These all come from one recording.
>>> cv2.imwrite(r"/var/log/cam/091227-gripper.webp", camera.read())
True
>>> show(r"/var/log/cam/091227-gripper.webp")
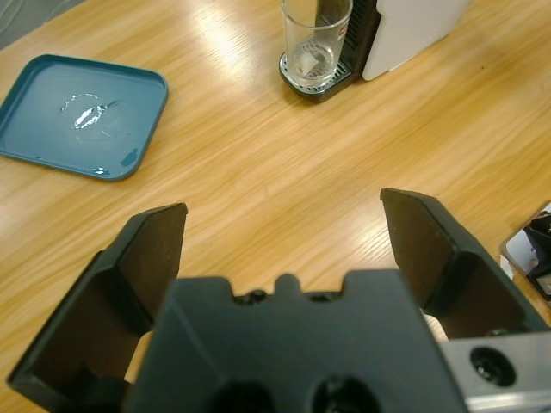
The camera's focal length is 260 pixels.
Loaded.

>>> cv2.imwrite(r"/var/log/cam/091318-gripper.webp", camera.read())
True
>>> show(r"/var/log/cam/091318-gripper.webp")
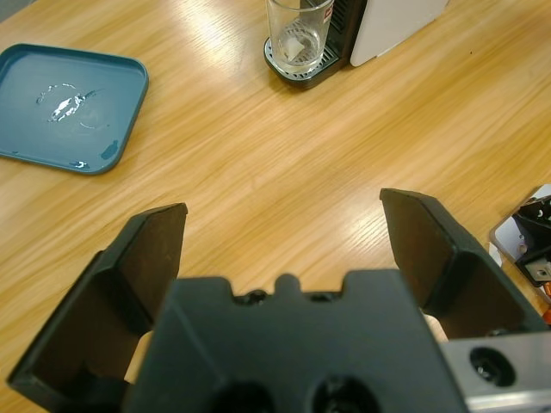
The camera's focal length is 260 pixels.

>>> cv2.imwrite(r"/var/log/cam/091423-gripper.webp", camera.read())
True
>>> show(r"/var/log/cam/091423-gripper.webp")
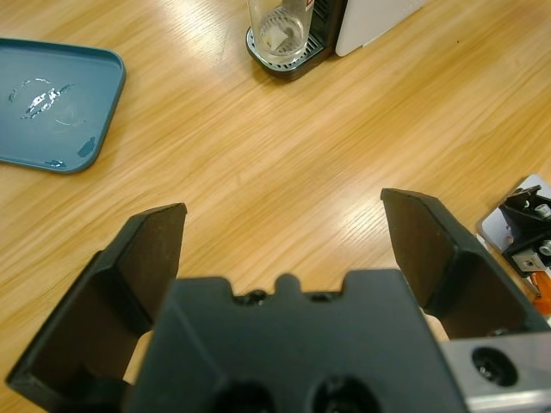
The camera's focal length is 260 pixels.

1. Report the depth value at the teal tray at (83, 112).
about 12.4 inches
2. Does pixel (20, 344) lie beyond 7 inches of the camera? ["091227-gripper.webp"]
yes
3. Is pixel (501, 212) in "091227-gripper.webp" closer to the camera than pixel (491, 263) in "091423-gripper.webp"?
no
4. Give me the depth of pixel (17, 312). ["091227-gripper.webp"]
about 11.5 inches
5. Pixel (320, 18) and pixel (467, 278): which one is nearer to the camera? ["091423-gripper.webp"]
pixel (467, 278)
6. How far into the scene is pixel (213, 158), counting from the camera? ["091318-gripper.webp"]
about 12.8 inches
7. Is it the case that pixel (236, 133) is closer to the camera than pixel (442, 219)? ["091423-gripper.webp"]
no
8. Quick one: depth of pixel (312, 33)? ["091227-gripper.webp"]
about 10.2 inches
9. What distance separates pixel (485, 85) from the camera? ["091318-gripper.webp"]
about 13.8 inches
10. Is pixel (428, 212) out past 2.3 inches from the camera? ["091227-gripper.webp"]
yes
